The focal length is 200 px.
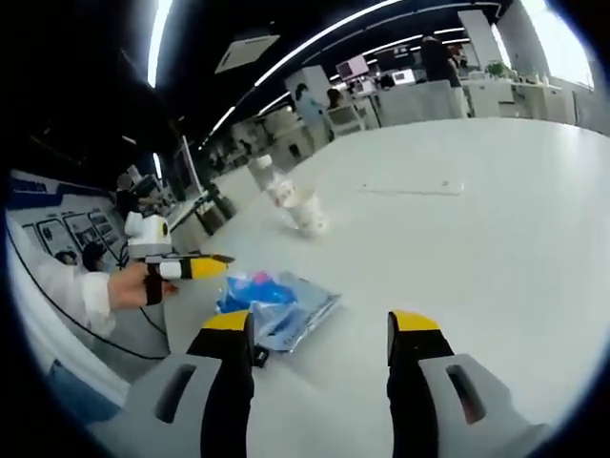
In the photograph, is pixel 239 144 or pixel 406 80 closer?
pixel 406 80

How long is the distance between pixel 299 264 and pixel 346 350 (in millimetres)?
187

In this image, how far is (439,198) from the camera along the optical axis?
319 mm

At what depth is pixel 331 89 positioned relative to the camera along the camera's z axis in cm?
237.4

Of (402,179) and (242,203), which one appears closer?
(402,179)

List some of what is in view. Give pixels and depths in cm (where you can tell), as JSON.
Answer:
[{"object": "packet", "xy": [276, 303]}, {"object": "bottle", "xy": [272, 182], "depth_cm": 40.4}]

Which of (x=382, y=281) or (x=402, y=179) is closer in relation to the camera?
(x=382, y=281)

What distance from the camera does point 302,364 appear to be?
0.195 metres

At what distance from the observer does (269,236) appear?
496 mm

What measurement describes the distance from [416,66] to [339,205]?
331.8 centimetres

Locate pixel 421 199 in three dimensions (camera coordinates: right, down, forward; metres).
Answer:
(0.199, -0.043, 0.342)

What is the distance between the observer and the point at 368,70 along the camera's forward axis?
2.608 metres

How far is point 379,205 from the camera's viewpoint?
0.390 m

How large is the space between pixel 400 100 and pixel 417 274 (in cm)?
107.9

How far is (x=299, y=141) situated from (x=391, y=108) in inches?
155.21

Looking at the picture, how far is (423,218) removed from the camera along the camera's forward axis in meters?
0.302

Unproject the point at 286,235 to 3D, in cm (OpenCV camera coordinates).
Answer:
(-6.8, 2.8, 46.0)

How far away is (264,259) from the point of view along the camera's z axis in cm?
41.9
